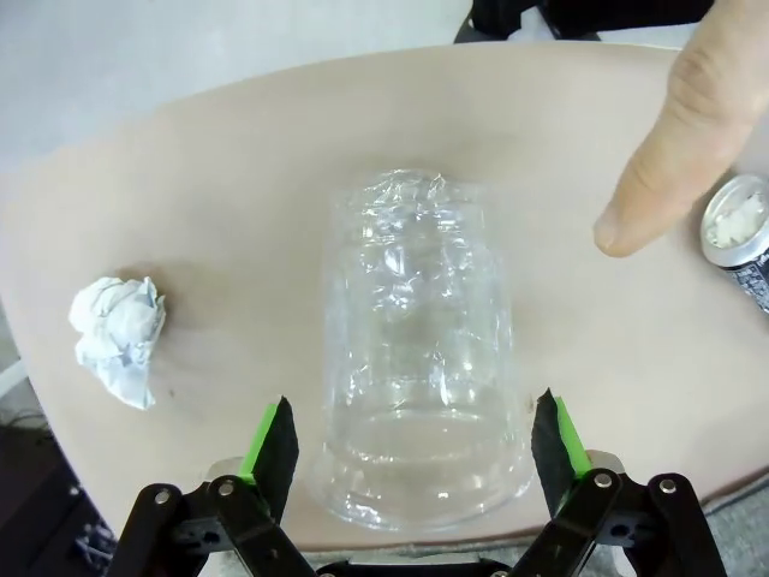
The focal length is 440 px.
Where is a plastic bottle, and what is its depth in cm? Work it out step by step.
Pixel: (421, 362)
Endpoints: (326, 355), (512, 342)
Size in pixels = √((512 - 326)² + (355 - 342)²) = 186 px
Real size ≈ 8.7 cm
Depth = focal length · real size / size in pixels = 440 · 8.7 / 186 = 20.6 cm
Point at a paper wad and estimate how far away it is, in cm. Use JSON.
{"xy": [115, 338], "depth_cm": 16.2}
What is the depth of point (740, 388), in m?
0.201
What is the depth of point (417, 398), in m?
0.200
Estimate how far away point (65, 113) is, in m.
0.989
